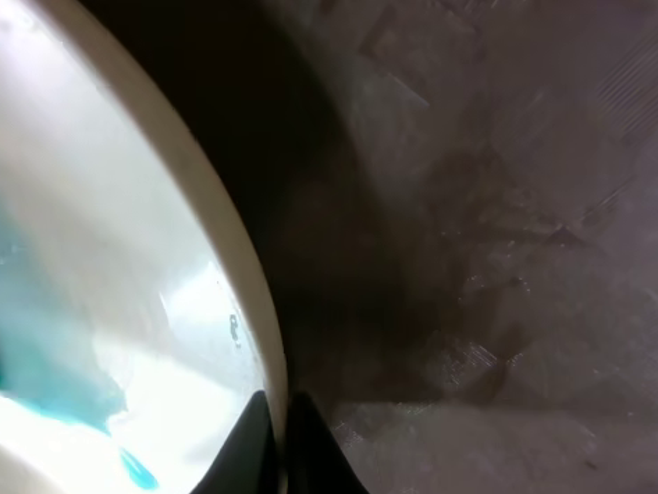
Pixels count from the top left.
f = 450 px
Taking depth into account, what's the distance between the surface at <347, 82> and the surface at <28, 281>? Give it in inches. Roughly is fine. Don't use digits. Four inches
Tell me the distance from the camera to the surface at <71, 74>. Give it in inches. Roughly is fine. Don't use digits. Three inches
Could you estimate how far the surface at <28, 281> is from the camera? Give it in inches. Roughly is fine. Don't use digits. Four inches
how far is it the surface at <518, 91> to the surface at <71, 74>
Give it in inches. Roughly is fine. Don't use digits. Three inches
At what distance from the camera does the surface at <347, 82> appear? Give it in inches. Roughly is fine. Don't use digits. Three inches
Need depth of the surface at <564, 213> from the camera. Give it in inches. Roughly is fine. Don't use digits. Three inches
